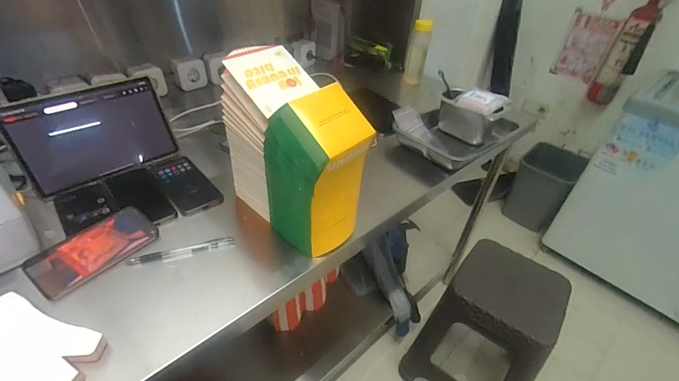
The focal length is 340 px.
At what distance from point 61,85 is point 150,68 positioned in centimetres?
20.4

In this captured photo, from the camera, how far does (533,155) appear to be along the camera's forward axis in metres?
1.632

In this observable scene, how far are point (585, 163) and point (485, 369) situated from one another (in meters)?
0.869

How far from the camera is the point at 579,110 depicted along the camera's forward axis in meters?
1.635

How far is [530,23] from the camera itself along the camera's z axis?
1661mm

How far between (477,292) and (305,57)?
0.950 metres

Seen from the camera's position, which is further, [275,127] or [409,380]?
[409,380]

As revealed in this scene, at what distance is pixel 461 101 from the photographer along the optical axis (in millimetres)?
790

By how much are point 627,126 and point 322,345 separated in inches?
49.80

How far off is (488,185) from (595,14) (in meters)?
0.955

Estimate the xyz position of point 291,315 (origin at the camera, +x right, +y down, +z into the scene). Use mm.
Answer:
(-156, 403, 1110)

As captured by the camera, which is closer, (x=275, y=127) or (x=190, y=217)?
(x=275, y=127)

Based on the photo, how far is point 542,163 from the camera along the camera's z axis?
5.166ft

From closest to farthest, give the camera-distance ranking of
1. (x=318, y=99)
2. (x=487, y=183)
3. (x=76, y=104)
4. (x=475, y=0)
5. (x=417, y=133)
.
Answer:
1. (x=318, y=99)
2. (x=76, y=104)
3. (x=417, y=133)
4. (x=487, y=183)
5. (x=475, y=0)

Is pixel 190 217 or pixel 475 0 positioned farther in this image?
pixel 475 0

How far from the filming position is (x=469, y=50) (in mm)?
1814

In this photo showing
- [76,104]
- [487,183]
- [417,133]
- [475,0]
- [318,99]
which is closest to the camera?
[318,99]

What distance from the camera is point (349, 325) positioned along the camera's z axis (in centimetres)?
119.9

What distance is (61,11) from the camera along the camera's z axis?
0.832m

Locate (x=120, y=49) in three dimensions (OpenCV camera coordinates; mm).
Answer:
(-603, -389, 942)

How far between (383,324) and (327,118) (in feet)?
3.136

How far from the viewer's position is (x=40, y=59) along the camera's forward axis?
840mm

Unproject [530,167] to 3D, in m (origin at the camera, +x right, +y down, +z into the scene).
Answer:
(0.879, -0.107, 1.595)
